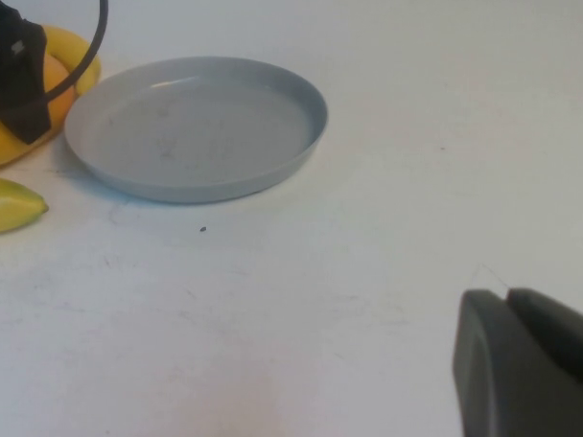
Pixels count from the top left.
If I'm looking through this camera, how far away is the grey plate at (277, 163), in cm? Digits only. 42.6
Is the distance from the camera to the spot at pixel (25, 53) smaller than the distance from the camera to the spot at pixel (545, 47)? yes
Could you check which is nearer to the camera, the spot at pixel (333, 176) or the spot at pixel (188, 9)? spot at pixel (333, 176)
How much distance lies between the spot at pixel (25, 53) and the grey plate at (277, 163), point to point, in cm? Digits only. 17.7
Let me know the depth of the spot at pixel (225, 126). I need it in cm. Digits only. 46.5
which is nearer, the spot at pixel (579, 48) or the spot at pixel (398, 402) spot at pixel (398, 402)
